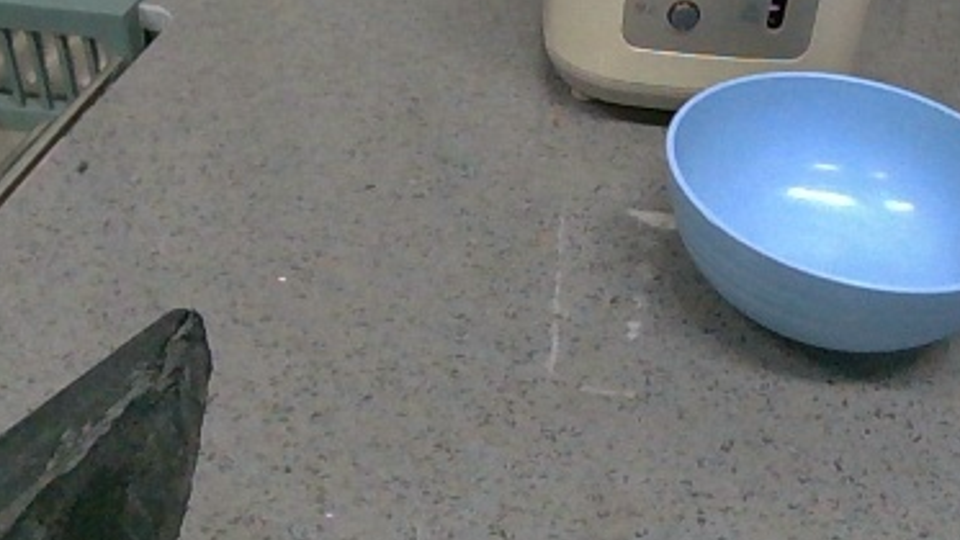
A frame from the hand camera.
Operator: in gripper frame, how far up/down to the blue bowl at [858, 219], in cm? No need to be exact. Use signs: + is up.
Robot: -17
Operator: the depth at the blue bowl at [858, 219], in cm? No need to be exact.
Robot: 43
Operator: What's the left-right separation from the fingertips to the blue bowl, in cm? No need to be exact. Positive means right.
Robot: 13
